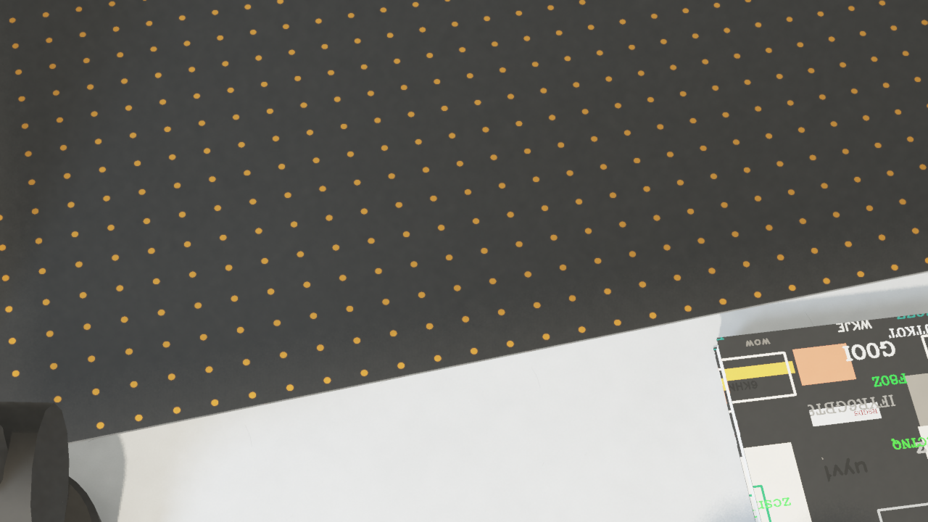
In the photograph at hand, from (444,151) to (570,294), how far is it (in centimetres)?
25.8

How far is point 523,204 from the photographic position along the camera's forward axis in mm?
2068

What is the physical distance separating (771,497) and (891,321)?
14.7 centimetres

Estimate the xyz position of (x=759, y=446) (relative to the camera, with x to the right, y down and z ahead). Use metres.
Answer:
(0.176, 0.110, 0.989)

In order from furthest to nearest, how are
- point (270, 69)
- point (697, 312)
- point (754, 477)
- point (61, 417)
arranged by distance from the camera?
point (270, 69) > point (697, 312) > point (754, 477) > point (61, 417)

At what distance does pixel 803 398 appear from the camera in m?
1.01

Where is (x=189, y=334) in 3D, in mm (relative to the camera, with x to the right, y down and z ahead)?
(-325, 87, 1966)

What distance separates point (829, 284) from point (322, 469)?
1156 mm

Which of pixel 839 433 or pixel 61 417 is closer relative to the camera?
pixel 61 417

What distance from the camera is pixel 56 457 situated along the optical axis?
862mm

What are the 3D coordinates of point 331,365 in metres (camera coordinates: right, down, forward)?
(-0.155, 0.122, 1.948)

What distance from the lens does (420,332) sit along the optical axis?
1.97m

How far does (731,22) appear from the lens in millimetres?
2223

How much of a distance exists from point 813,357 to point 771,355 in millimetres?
26

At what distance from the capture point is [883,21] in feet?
7.31

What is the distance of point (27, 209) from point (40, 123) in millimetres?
131

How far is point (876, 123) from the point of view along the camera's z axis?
7.023ft

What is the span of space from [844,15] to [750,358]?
131.7 cm

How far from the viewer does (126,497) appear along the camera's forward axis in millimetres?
981

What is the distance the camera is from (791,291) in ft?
6.59

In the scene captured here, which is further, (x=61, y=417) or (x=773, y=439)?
(x=773, y=439)

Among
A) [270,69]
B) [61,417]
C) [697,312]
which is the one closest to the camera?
[61,417]
